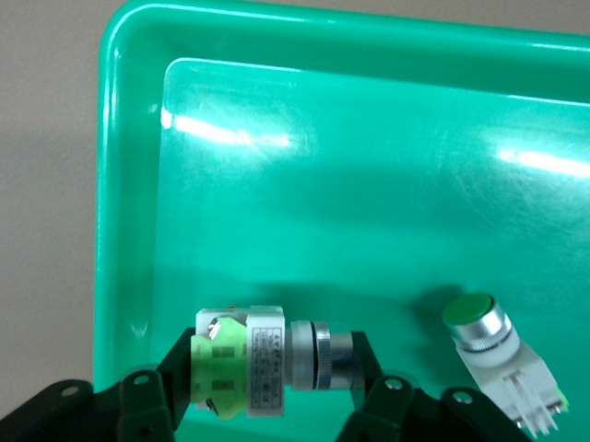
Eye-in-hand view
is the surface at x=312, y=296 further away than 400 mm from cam no
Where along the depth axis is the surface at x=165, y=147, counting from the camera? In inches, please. 7.5 in
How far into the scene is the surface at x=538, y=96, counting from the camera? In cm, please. 16.9 cm
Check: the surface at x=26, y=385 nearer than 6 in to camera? no
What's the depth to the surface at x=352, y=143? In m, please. 0.182 m
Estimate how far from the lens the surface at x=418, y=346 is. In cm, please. 19.9 cm
